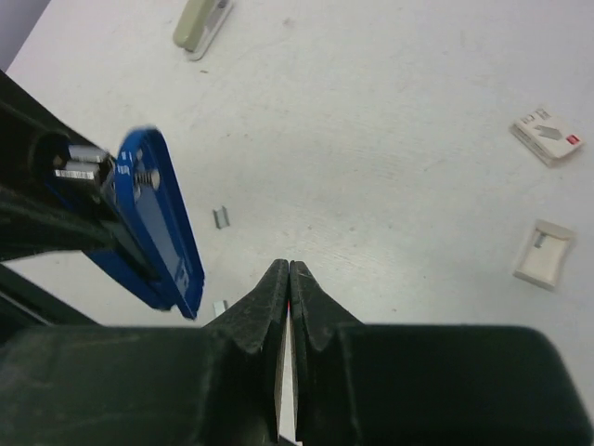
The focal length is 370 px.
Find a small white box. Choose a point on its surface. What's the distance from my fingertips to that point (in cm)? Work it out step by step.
Where the fingertips would meet: pixel (287, 267), depth ≈ 14.9 cm
Small white box: pixel (543, 132), depth ≈ 32.9 cm
Ahead = object depth - fingertip depth = 32.9 - 14.9 = 18.0 cm
Right of the fingertips ≈ 22.9 cm
Down from the fingertips ≈ -10.0 cm
Total distance = √(ahead² + right² + down²) = √(18.0² + 22.9² + (-10.0)²) = 30.8 cm
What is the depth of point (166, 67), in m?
0.512
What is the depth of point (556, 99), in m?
0.351
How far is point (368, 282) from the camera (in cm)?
35.3
